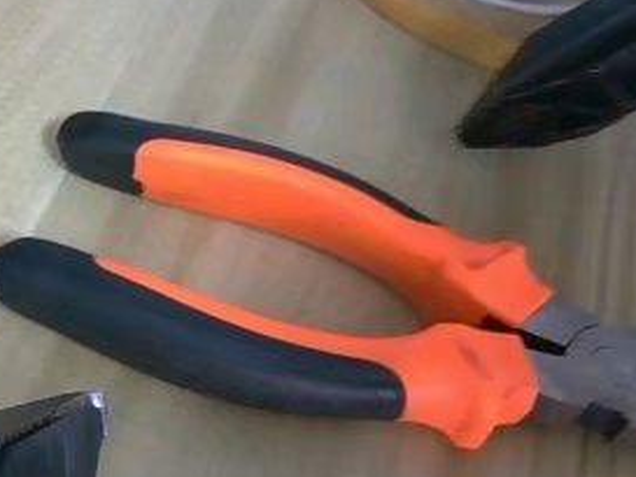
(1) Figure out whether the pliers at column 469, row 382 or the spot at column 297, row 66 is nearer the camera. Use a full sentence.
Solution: Of the spot at column 297, row 66 and the pliers at column 469, row 382, nearest the camera position is the pliers at column 469, row 382.
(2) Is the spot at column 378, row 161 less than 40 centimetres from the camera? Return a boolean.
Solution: true
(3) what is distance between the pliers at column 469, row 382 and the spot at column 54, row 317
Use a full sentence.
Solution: Going straight from the pliers at column 469, row 382 to the spot at column 54, row 317 covers 7.7 centimetres.
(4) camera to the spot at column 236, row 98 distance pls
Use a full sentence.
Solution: The depth at the spot at column 236, row 98 is 22.6 centimetres.
